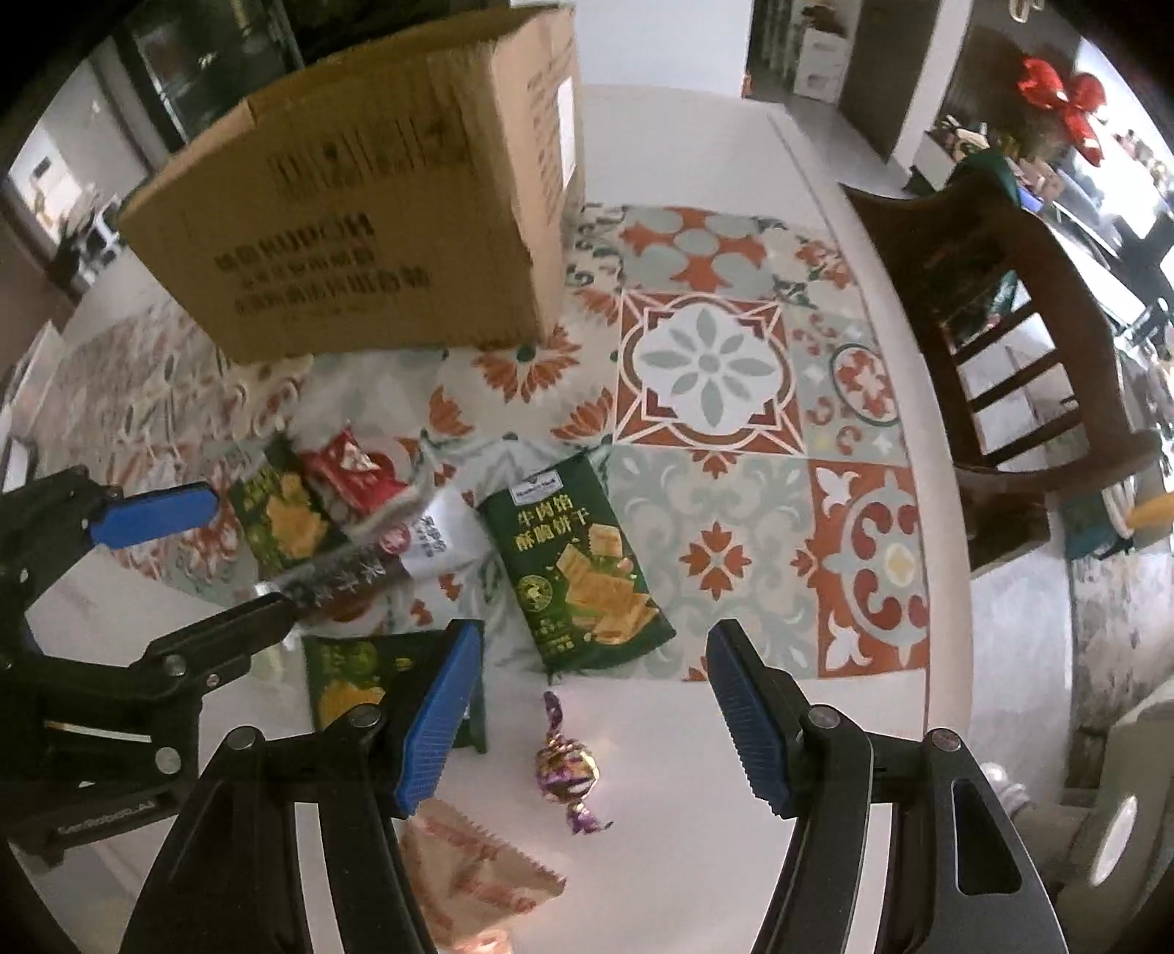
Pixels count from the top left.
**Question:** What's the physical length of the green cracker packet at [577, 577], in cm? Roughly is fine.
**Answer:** 8

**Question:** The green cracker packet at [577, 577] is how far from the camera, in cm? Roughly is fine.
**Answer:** 16

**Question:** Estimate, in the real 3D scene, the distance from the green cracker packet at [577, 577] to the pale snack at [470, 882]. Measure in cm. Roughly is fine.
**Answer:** 12

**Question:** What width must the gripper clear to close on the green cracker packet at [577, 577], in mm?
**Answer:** 46

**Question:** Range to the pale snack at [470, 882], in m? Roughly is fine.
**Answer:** 0.11

